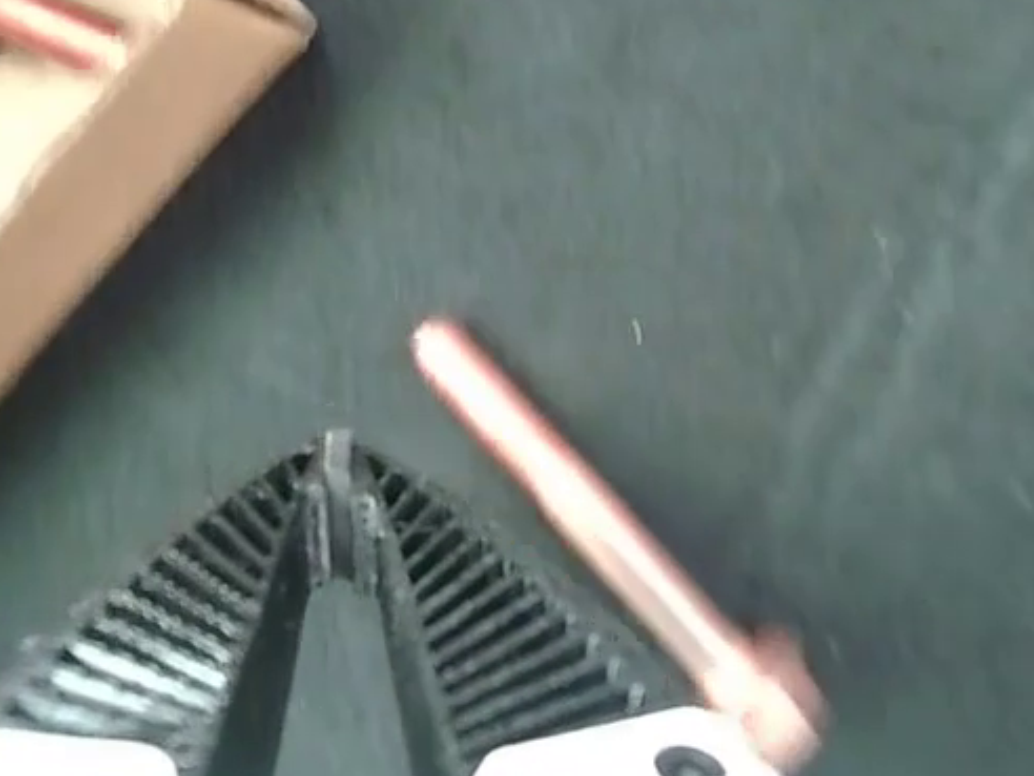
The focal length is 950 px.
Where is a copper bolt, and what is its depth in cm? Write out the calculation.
Pixel: (751, 680)
Edges: (412, 347), (816, 735)
Apparent size = √((816 − 412)² + (735 − 347)²) = 560 px
Actual size ≈ 7.8 cm
Depth = focal length × actual size / apparent size = 950 × 7.8 / 560 = 13.2 cm
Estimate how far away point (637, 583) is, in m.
0.13
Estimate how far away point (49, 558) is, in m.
0.16
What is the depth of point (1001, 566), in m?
0.13
